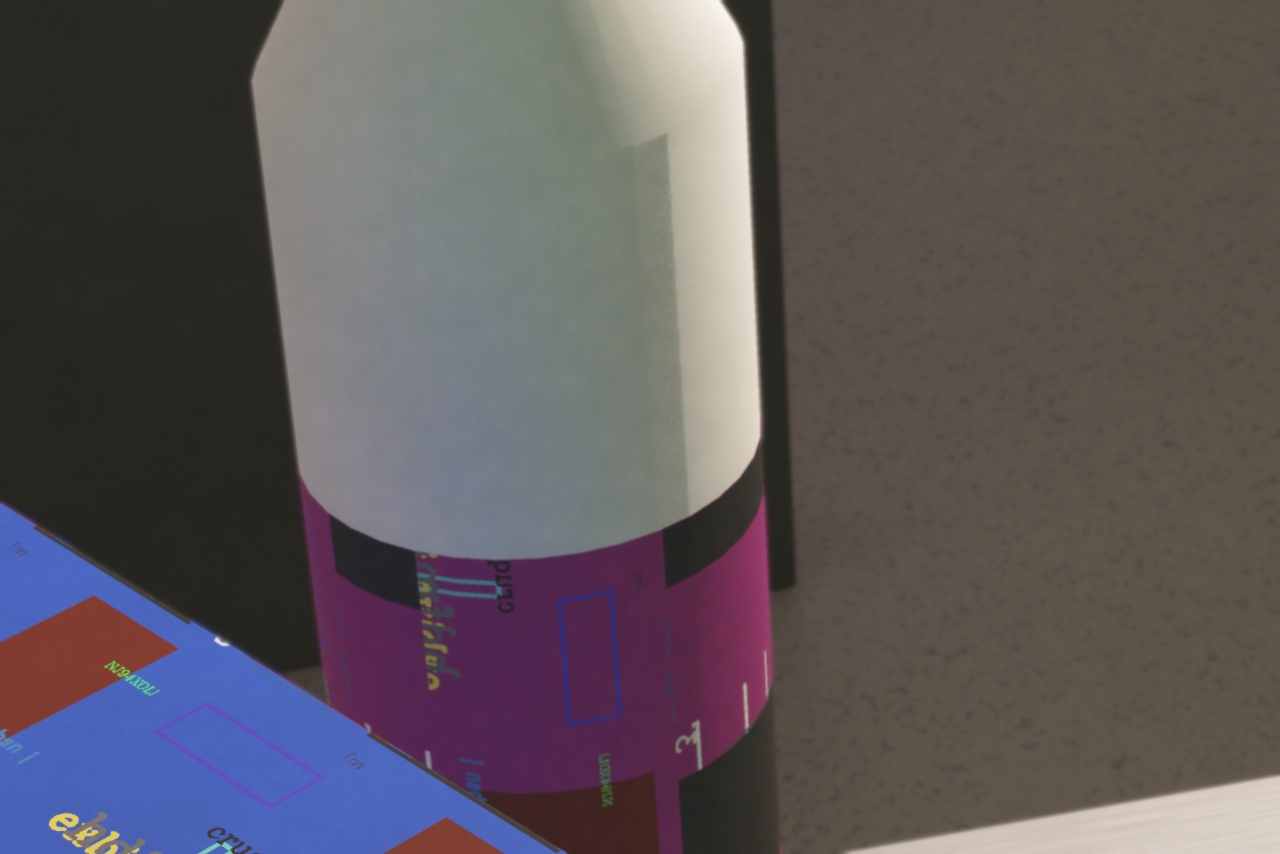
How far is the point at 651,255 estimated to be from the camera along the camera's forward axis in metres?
0.64

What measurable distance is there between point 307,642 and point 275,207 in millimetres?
1410

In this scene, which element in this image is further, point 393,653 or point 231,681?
point 393,653

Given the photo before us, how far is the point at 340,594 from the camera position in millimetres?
682

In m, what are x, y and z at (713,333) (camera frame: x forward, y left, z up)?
(0.655, -0.013, 0.017)

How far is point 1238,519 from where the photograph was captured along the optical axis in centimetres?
213.6

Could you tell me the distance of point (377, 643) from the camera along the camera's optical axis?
2.226 ft

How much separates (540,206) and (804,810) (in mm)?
1321

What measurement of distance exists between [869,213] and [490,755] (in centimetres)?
183.8

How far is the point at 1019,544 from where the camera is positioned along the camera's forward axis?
2.13 m

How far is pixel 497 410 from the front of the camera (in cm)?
64.1

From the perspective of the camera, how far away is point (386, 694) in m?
0.68

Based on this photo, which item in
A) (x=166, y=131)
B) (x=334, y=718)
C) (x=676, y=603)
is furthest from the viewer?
(x=166, y=131)

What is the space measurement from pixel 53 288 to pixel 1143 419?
0.70 m

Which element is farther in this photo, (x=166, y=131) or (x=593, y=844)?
(x=166, y=131)

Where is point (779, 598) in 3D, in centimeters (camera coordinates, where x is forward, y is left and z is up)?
(209.2, -8.0, -9.8)

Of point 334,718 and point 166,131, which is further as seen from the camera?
point 166,131

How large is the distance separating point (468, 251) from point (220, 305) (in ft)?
4.33

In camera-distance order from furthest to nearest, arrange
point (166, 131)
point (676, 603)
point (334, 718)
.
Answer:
point (166, 131)
point (676, 603)
point (334, 718)

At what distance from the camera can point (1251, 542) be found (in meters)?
2.11

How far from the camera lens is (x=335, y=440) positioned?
2.169 feet

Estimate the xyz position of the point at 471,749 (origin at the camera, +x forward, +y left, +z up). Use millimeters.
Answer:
(679, 31, -60)

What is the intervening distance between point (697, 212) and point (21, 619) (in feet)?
0.52
